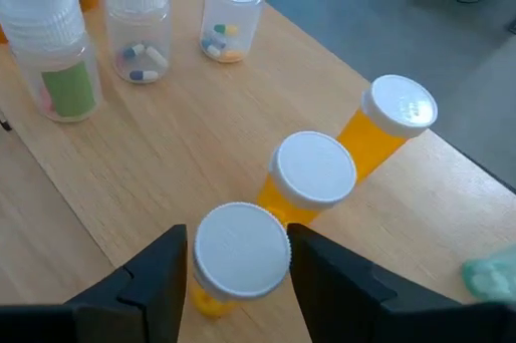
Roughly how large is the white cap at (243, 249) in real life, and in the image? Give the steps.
Physical span ≈ 2.6 cm
Opposite edges: (193, 253), (290, 247)
Apparent span = √((290 − 193)² + (253 − 247)²) = 97 px
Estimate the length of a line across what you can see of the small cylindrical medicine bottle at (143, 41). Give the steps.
Physical span ≈ 3.2 cm
Opposite edges: (109, 41), (170, 41)
Apparent span = 170 − 109 = 61 px
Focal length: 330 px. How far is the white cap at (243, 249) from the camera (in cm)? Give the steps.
Distance = focal length × physical span ÷ apparent span = 330 × 2.6 ÷ 97 = 8.8 cm
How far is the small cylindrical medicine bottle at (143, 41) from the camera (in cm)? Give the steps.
Distance = focal length × physical span ÷ apparent span = 330 × 3.2 ÷ 61 = 17.3 cm
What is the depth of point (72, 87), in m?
0.153
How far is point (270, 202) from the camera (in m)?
0.110
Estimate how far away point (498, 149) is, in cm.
161.8
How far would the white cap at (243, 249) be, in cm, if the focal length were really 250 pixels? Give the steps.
Distance = focal length × physical span ÷ apparent span = 250 × 2.6 ÷ 97 = 6.7 cm
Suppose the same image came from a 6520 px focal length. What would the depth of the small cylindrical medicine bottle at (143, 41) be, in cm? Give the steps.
Distance = focal length × physical span ÷ apparent span = 6520 × 3.2 ÷ 61 = 342.0 cm
